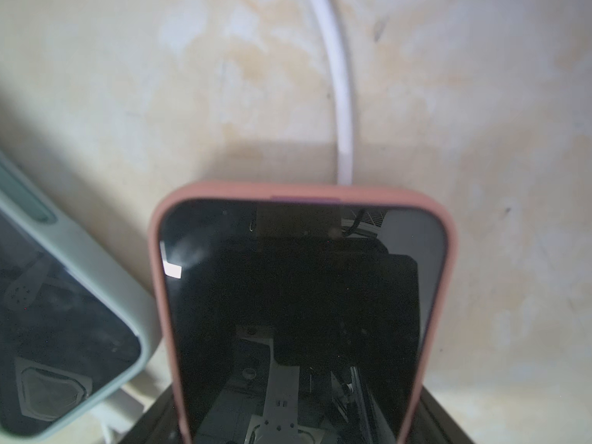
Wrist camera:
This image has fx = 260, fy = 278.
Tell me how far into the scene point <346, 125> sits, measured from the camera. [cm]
Close to 6.5 cm.
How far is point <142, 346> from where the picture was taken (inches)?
Maybe 3.0 in.
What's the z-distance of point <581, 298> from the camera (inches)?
Estimated at 3.3 in.
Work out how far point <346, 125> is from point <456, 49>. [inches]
Somewhere around 1.1 in.
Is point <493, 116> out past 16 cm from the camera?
no
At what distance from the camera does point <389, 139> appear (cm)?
I'd estimate 6.7 cm.
